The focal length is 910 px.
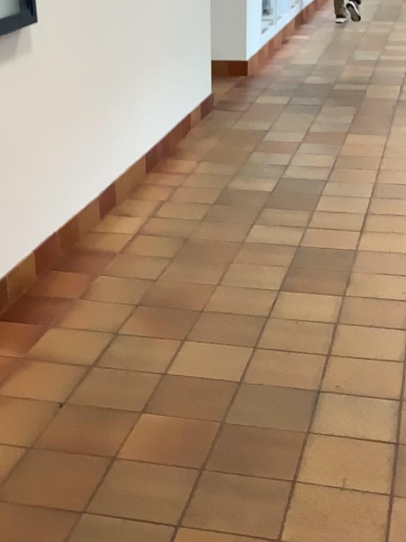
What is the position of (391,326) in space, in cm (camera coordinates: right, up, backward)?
(67, -20, -326)

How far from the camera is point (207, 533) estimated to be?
222 centimetres

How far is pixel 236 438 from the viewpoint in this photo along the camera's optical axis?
2.61 metres

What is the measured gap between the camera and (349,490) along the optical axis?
237cm

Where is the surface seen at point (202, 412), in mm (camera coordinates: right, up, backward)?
(-1, -428, -2745)

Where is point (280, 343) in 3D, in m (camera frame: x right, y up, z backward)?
(0.27, -0.25, -3.15)

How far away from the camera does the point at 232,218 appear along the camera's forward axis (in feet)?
14.2

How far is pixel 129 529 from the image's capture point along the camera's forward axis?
88.3 inches

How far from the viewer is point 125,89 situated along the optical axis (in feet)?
15.4

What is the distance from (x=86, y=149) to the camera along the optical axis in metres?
4.22

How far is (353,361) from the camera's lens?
3026mm

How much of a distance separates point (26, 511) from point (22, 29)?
6.28 ft

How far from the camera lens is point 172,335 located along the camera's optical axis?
127 inches
